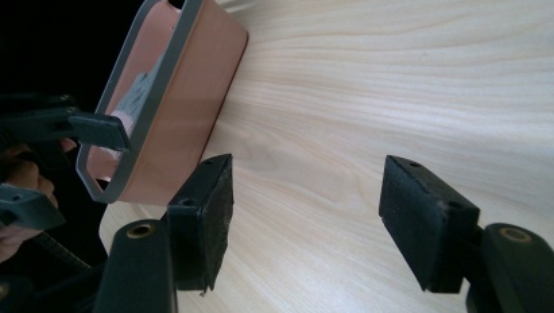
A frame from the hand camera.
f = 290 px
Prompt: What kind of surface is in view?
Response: It is a pale surface with a wood grain pattern.

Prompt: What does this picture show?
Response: A black two-fingered gripper is open over a light wooden surface, with a second gripper and part of a hand at the left beside a pink, grey-rimmed container holding something grey.

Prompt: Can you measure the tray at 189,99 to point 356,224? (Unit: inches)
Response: 9.0

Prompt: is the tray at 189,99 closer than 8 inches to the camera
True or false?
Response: False

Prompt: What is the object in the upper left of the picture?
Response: It is a pink container with a grey rim, tilted on its side.

